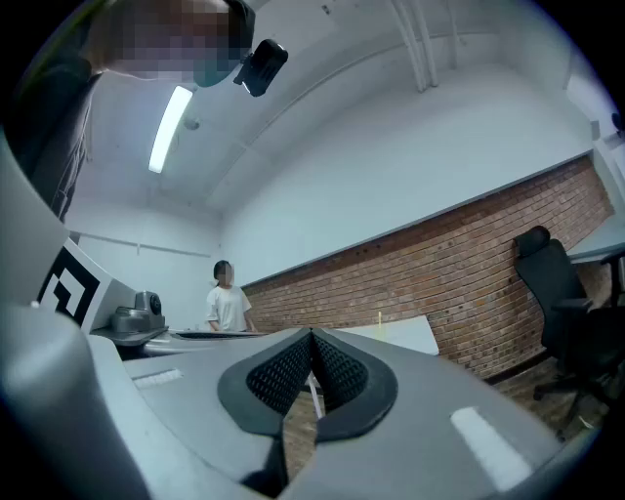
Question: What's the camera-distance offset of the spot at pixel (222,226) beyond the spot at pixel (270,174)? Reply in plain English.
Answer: Looks like 0.69 m.

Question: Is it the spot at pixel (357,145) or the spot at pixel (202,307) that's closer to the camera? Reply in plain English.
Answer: The spot at pixel (357,145) is the nearer one.

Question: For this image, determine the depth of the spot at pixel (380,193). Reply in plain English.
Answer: The depth is 1.06 m.

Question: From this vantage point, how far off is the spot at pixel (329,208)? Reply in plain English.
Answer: It's roughly 1.30 m from the lens.

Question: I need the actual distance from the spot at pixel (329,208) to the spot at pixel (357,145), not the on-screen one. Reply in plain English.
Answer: 0.71 m or so.

